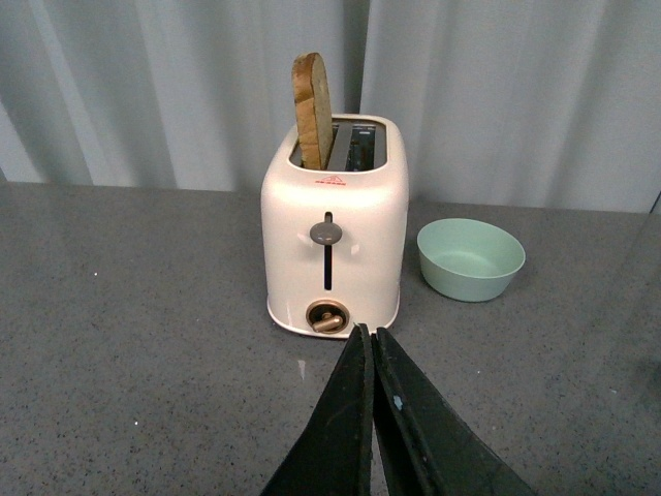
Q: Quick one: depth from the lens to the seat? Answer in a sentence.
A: This photo doesn't show any seat.
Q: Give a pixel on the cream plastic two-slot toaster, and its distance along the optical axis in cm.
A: [333, 249], 32.9 centimeters
